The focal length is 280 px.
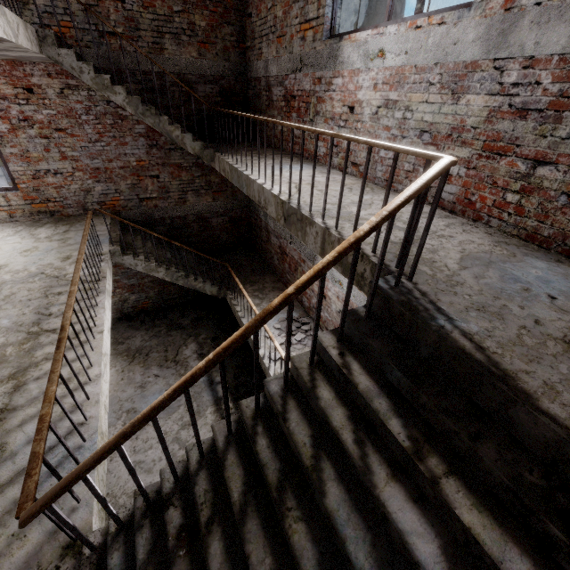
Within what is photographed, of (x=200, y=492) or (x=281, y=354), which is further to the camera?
(x=281, y=354)

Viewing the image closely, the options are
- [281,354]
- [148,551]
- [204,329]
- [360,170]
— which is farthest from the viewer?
[204,329]

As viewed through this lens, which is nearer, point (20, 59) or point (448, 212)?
point (448, 212)

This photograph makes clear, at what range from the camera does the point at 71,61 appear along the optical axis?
14.4ft

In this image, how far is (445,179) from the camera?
63.5 inches

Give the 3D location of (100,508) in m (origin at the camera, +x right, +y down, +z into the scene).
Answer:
(-1.59, 1.91, 2.45)

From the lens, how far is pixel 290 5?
16.8 feet

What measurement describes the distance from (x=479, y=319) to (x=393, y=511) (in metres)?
1.12

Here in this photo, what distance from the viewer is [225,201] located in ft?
29.5

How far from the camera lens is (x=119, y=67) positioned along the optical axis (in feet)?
20.9

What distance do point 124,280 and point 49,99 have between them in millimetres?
4756

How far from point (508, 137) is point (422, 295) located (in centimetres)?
196

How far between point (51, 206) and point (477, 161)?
891cm

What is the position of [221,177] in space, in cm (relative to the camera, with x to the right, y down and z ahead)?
(-191, -322, 856)

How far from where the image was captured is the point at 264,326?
5.54m

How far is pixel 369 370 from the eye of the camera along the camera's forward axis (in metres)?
1.78

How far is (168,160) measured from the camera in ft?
25.4

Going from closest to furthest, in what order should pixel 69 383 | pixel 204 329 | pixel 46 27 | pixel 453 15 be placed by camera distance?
pixel 453 15 → pixel 69 383 → pixel 46 27 → pixel 204 329

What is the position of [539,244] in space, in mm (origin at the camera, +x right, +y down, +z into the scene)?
(2284, -364, 2561)

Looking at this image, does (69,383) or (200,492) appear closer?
(200,492)

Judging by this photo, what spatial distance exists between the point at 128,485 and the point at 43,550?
407cm

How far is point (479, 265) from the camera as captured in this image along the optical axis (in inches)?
87.7

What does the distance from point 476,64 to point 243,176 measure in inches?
123
